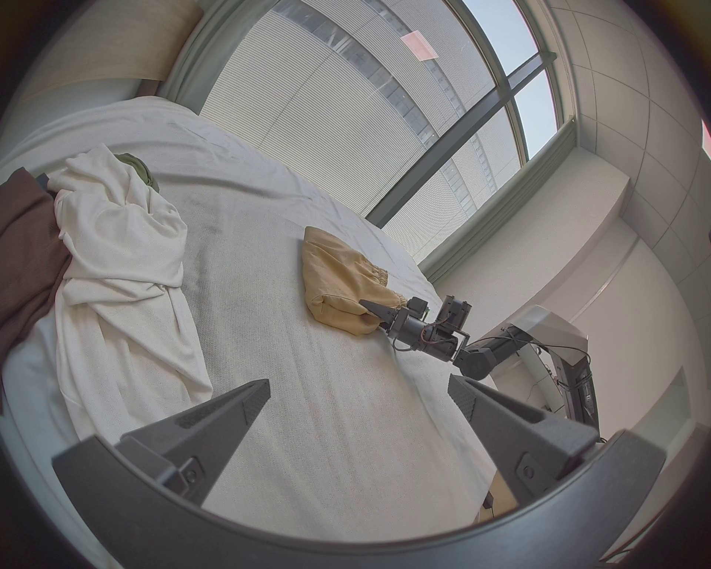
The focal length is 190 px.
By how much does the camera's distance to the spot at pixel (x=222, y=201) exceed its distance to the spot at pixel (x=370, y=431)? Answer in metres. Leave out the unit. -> 0.10
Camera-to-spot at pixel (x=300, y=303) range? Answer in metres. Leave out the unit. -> 0.31
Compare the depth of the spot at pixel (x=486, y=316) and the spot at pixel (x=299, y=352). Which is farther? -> spot at pixel (x=486, y=316)
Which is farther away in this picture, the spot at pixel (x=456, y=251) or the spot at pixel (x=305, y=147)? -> spot at pixel (x=456, y=251)
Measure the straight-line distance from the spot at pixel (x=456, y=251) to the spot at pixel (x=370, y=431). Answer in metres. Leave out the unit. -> 1.93
